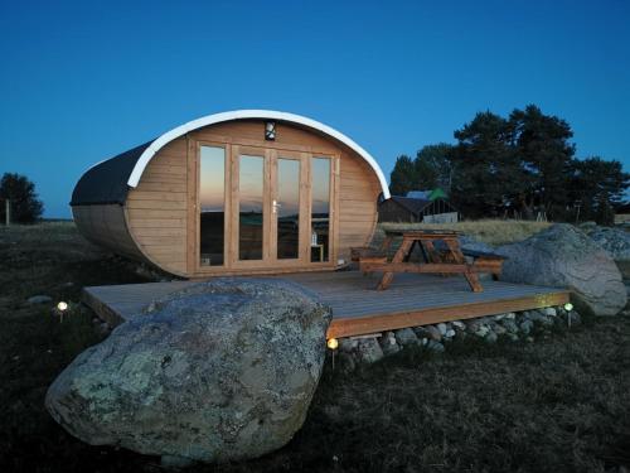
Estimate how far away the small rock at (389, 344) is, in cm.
512.9
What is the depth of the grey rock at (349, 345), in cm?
489.8
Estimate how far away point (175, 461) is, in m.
2.822
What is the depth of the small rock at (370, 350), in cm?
487.9
